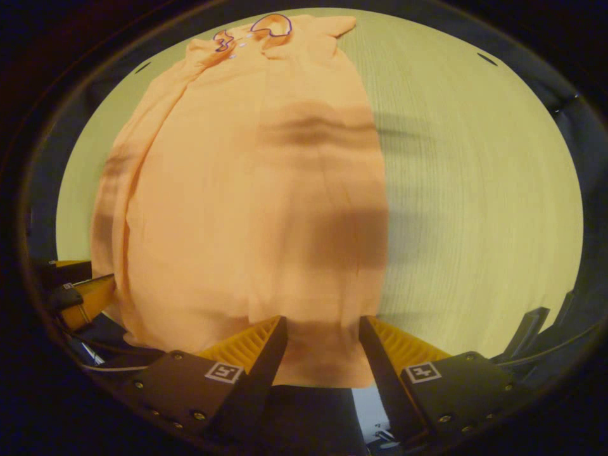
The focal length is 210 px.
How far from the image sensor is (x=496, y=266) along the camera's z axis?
0.107 meters

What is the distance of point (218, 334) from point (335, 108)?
21.7cm

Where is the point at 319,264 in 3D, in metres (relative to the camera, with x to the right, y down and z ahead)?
(0.010, 0.026, 0.125)

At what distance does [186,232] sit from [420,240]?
16.5 cm

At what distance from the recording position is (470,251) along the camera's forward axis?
112mm

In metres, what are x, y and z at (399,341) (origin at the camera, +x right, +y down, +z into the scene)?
(0.052, 0.073, 0.088)

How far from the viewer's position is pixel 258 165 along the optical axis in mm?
129

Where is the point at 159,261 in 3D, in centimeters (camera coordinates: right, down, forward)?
(-12.1, 2.9, 13.5)

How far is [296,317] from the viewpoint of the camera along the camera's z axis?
12.7cm

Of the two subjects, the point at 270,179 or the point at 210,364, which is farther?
the point at 270,179

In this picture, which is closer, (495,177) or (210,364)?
(210,364)

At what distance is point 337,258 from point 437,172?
0.100m

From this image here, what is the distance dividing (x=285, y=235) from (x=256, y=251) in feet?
0.074

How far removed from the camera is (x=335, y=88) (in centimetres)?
12.7

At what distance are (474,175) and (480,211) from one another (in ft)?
0.110

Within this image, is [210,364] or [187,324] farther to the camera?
[187,324]

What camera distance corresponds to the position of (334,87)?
127 mm

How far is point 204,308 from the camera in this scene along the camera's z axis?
0.133 meters

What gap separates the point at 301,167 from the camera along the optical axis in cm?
12.6

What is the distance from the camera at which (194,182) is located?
5.22 inches

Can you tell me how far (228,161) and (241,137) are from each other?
22 millimetres
